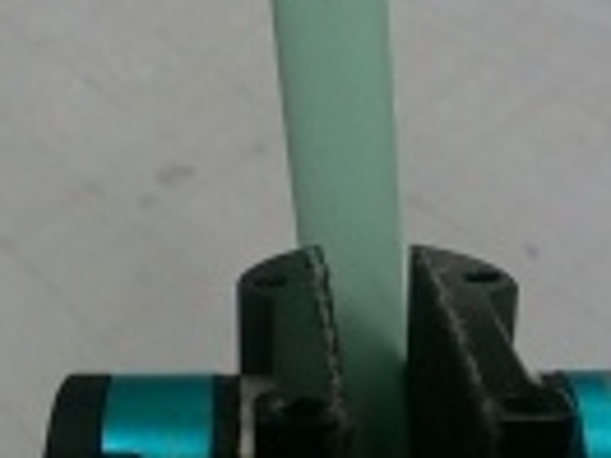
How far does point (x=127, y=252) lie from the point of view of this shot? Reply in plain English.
The camera is 22.1 centimetres from point (x=127, y=252).

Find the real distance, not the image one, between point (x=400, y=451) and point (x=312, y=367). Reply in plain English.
Around 2.0 centimetres.

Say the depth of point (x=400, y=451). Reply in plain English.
Roughly 9.4 centimetres.

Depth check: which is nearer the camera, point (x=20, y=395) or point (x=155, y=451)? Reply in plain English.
Should be point (x=155, y=451).

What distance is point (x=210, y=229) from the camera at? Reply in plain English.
Roughly 22.2 centimetres from the viewpoint.

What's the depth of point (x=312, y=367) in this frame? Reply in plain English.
7.9 centimetres from the camera.

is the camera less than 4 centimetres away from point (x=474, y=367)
No.

